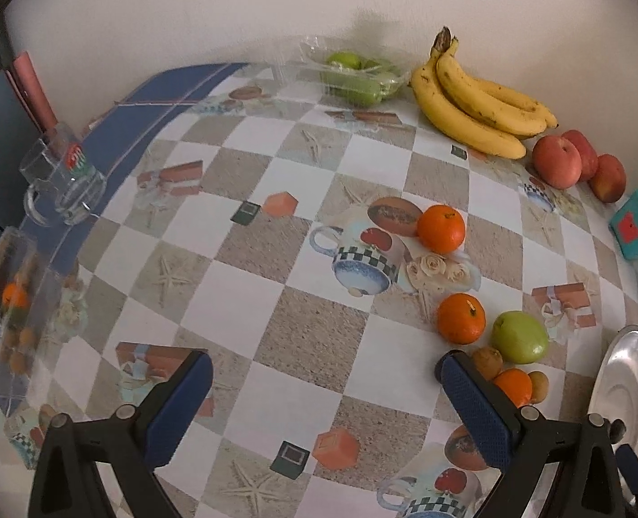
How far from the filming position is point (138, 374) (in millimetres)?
174

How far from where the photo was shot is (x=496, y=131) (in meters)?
0.258

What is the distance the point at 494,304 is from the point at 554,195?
0.683 ft

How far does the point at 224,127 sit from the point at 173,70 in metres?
0.367

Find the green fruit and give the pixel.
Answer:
(519, 336)

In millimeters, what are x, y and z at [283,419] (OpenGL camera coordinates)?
(-24, -107, -163)

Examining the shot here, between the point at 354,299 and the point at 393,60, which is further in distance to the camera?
the point at 393,60

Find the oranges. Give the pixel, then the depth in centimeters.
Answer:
[461, 317], 16.6 centimeters

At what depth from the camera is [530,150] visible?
0.296 metres

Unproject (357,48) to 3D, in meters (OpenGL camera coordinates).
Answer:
(0.058, 0.335, -0.344)

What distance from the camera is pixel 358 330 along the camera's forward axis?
192 millimetres

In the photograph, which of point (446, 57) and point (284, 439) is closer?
point (284, 439)

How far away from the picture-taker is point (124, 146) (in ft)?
1.036

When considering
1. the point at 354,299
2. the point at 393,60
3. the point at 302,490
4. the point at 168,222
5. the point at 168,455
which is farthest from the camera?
the point at 393,60

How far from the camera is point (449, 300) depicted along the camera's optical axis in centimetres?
17.7

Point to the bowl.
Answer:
(631, 387)

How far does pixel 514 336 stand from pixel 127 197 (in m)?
0.398

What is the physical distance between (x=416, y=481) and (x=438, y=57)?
438mm

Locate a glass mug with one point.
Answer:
[59,176]

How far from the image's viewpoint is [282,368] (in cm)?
18.0

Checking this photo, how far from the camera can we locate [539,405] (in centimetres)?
15.1
